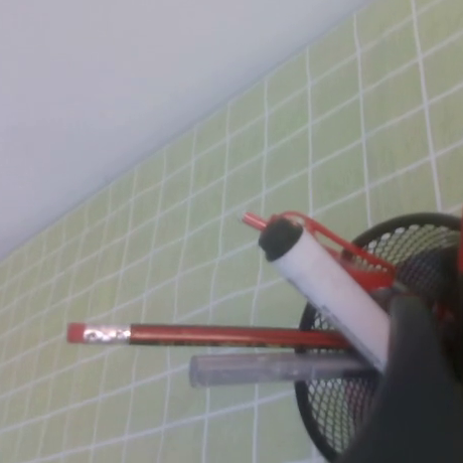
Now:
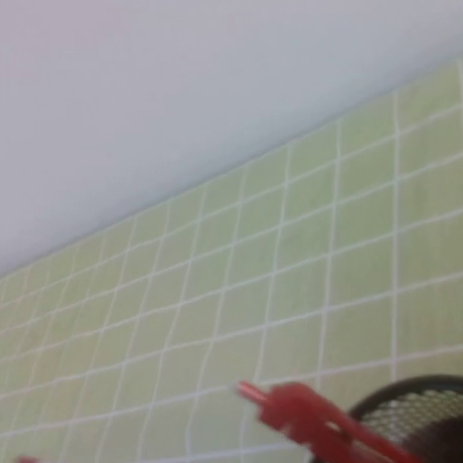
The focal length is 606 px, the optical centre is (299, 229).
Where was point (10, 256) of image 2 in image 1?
[27, 223]
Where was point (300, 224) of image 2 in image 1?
[282, 147]
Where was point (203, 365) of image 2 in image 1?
[213, 281]
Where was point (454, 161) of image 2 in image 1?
[408, 67]
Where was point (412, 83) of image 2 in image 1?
[367, 3]
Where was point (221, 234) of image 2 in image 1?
[214, 168]
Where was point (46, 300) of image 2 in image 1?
[66, 256]
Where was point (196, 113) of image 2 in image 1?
[176, 60]
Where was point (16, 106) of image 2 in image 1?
[12, 75]
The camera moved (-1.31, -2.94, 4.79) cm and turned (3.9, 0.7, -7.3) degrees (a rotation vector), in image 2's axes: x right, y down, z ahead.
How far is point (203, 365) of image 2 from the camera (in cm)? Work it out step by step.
In image 1: (213, 281)
Lens distortion: small
Corrected for the turn = (213, 281) rotated by (-3.9, -0.7, 7.3) degrees = (196, 311)
Disparity in y = 311 - 365 = -54 px
Pixels from centre = 311 - 229 = 82 px
Depth = (focal length · move down - pixels from centre · move ahead) / disparity = (606 · (-2.94) - 82 · 4.79) / (-54) = (-1781.64 - 392.78) / (-54) = -2174.42 / (-54) = 40.3 cm
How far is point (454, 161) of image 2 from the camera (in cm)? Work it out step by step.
In image 1: (408, 67)
Lens distortion: small
Corrected for the turn = (408, 67) rotated by (-3.9, -0.7, 7.3) degrees = (416, 125)
Disparity in x = 416 - 454 = -38 px
Pixels from centre = 416 - 299 = 117 px
Depth = (focal length · move right - pixels from centre · move ahead) / disparity = (606 · (-1.31) - 117 · 4.79) / (-38) = (-793.86 - 560.43) / (-38) = -1354.29 / (-38) = 35.6 cm
